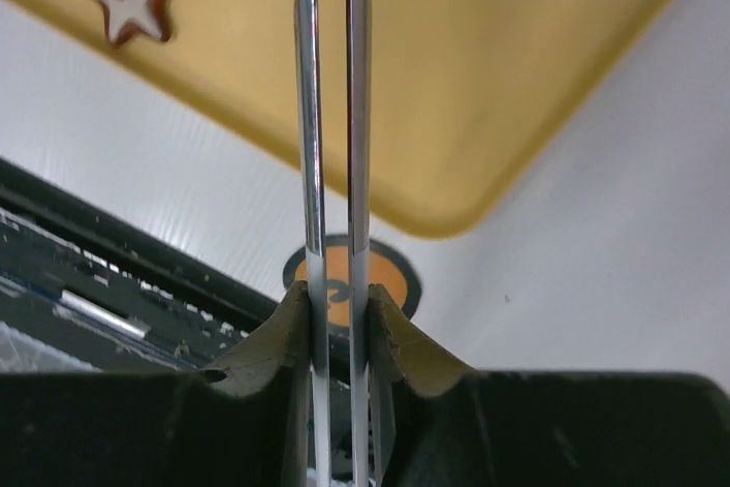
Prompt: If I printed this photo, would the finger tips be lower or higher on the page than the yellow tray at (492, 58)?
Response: The finger tips are lower in the photo.

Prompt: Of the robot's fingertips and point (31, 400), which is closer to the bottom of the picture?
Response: Point (31, 400) is nearer the bottom of the picture than the robot's fingertips.

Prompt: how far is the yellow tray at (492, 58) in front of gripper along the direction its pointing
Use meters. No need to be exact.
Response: Something like 0.12 m.

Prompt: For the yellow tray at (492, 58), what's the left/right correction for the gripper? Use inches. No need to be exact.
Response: Approximately 3 in to the right.

